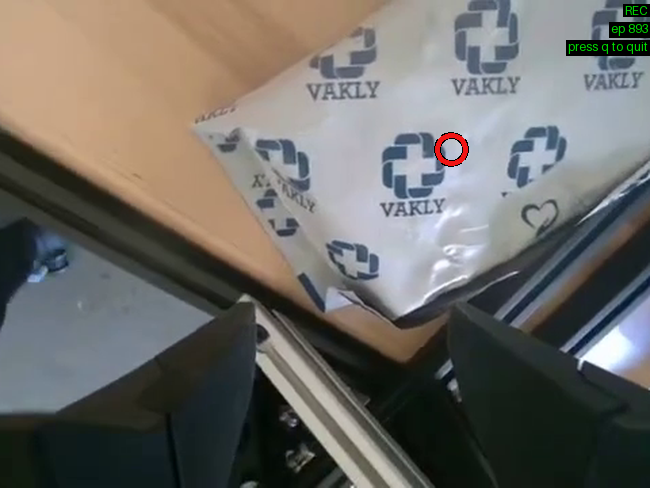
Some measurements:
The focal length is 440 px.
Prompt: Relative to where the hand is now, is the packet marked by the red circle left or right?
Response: Right

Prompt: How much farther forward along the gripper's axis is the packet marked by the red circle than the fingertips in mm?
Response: Roughly 59 mm

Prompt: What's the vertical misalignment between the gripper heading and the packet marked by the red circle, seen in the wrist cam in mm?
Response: Up: 33 mm

